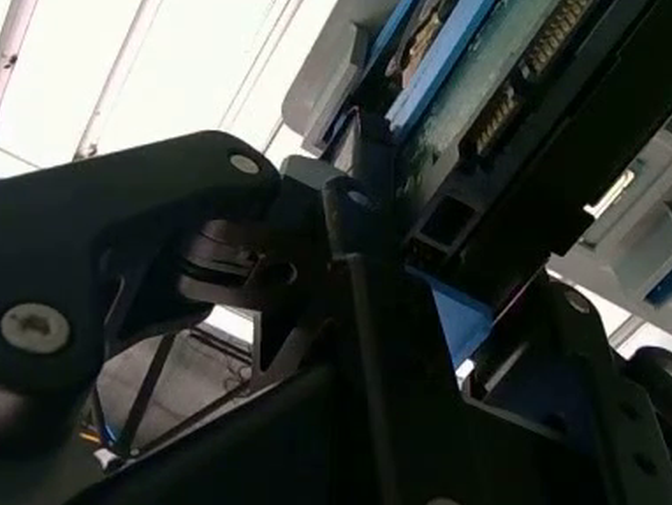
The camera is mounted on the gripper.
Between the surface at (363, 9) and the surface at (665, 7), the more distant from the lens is the surface at (363, 9).
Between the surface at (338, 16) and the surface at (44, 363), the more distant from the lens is the surface at (338, 16).
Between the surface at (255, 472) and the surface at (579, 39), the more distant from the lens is the surface at (579, 39).
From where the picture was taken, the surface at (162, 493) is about 6.4 cm away.
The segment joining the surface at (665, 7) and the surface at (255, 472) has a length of 7.5 cm.
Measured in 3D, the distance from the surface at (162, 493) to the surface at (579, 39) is 7.8 cm.
